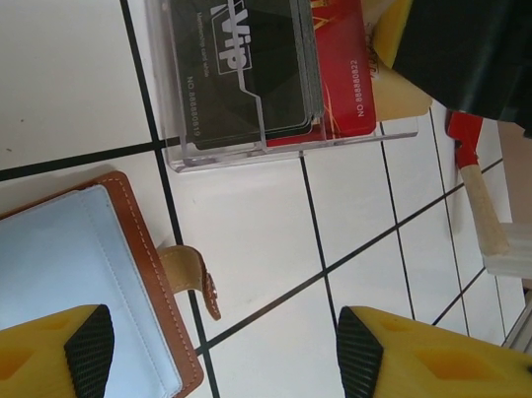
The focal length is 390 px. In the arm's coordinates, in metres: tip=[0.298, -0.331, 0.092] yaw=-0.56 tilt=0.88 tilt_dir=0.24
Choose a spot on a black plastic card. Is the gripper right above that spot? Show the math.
Black plastic card: at (241, 41)
Where the gripper would land: (100, 288)
Error right in the image ≈ 0.050 m
Error up in the image ≈ 0.107 m
Image right, in the arm's axes = (cos(yaw), sin(yaw)) = (cos(-0.56), sin(-0.56)) = (0.847, -0.531)
Image up, in the arm's axes = (-sin(yaw), cos(yaw)) = (0.531, 0.847)
Move = error right × image right + error up × image up = 0.050 × (0.847, -0.531) + 0.107 × (0.531, 0.847) = (0.099, 0.064) m
Target = tip + move = (0.298, -0.331) + (0.099, 0.064) = (0.397, -0.267) m
Distance to move = √(0.099² + 0.064²) = 0.118 m
Lined up (within 0.02 m)? 0.118 ≥ 0.02, so no
